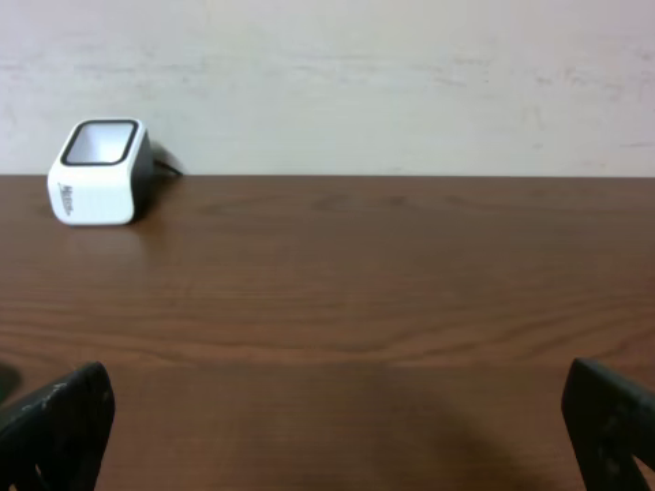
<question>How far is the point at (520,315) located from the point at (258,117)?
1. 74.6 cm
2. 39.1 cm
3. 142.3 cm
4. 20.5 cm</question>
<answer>2. 39.1 cm</answer>
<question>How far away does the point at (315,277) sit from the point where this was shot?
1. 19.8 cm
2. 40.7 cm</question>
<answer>2. 40.7 cm</answer>
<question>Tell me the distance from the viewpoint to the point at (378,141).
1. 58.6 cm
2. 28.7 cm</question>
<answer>1. 58.6 cm</answer>
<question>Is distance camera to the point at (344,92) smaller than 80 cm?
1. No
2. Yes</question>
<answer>2. Yes</answer>
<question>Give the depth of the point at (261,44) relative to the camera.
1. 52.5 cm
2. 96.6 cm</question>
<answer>1. 52.5 cm</answer>
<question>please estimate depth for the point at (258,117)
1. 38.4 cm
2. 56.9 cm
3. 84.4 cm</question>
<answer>2. 56.9 cm</answer>
